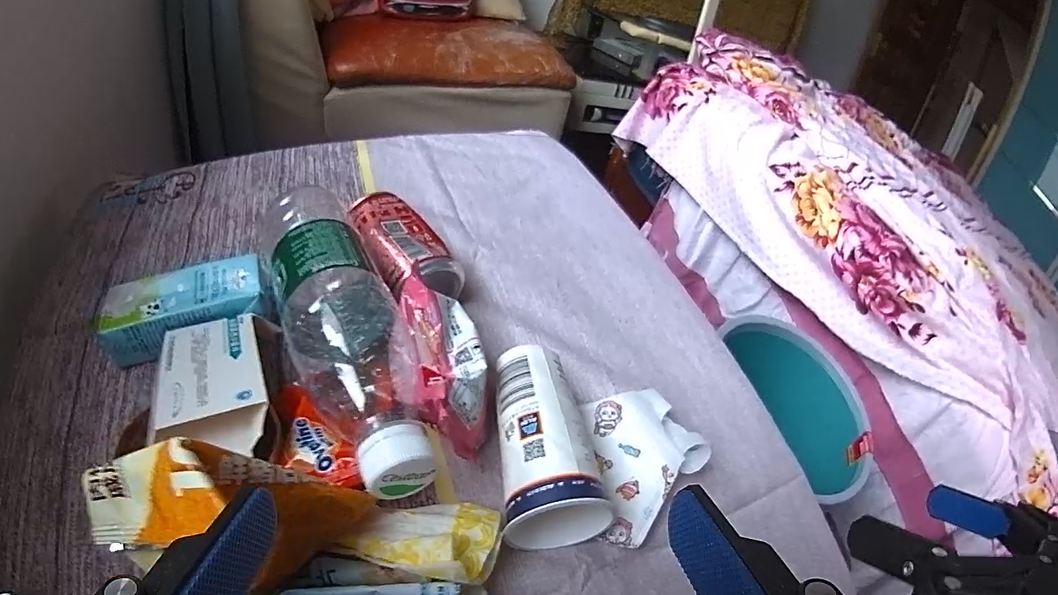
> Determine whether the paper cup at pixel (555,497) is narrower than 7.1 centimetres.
yes
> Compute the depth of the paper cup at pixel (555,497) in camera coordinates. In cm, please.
21.5 centimetres
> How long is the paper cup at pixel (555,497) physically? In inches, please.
4.4 inches
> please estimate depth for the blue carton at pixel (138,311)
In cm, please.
27.3 centimetres
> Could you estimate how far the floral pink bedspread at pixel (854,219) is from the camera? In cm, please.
46.2 centimetres
